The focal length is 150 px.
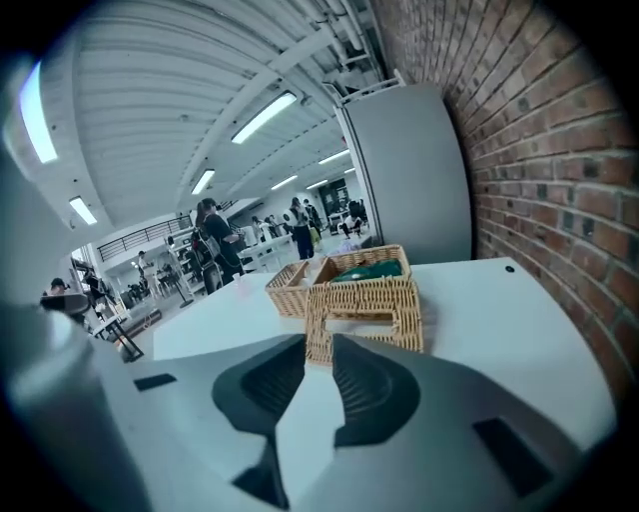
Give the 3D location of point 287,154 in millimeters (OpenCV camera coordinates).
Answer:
(-919, -2862, 3633)

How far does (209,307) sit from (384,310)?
72.3cm

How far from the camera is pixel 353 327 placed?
0.265 meters

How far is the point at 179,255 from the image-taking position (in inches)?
135.62

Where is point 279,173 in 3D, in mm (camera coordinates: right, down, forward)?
(-1308, -2689, 4326)

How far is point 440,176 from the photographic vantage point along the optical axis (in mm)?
569

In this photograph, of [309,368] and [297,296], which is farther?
[297,296]

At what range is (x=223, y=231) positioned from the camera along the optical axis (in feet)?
4.807

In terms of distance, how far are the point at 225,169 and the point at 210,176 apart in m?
0.864

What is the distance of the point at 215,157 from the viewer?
2.520 metres

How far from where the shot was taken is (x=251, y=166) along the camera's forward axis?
12.270 ft

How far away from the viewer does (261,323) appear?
373 millimetres

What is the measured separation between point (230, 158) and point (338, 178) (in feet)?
9.762

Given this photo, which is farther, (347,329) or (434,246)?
(434,246)

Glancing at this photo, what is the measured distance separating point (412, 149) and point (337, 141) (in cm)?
410.5

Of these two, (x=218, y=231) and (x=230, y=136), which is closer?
(x=218, y=231)

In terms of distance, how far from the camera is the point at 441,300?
25.0 centimetres

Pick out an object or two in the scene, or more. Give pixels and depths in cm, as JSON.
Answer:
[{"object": "lid", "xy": [364, 319], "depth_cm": 27.2}]
